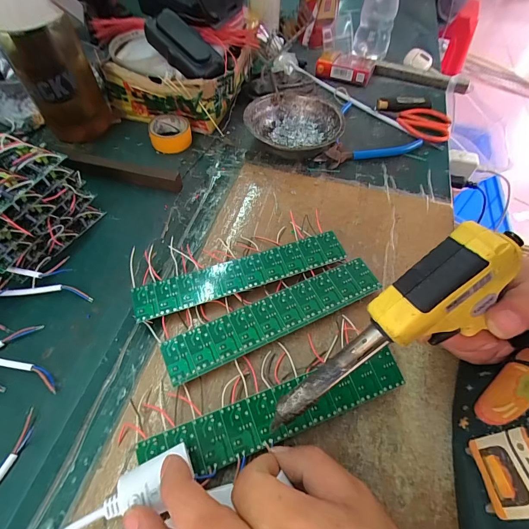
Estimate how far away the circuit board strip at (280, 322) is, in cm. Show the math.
Edges: (166, 368), (371, 271)
Actual size: about 20.5 cm
Apparent size = sqrt((371 - 166)^2 + (368 - 271)^2) = 227 px
Focal length: about 330 px
Distance = focal length * actual size / apparent size = 330 * 20.5 / 227 = 29.8 cm
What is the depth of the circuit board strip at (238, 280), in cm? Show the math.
Edges: (132, 306), (340, 243)
Actual size: about 21.0 cm
Apparent size = sqrt((340 - 132)^2 + (306 - 243)^2) = 217 px
Distance = focal length * actual size / apparent size = 330 * 21.0 / 217 = 31.9 cm
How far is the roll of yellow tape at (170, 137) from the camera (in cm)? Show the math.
Edges: (148, 134), (192, 134)
Actual size: about 5.8 cm
Apparent size = 192 - 148 = 44 px
Distance = focal length * actual size / apparent size = 330 * 5.8 / 44 = 43.5 cm
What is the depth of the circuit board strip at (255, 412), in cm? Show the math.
Edges: (137, 462), (393, 356)
Actual size: about 20.7 cm
Apparent size = sqrt((393 - 137)^2 + (462 - 356)^2) = 277 px
Distance = focal length * actual size / apparent size = 330 * 20.7 / 277 = 24.7 cm
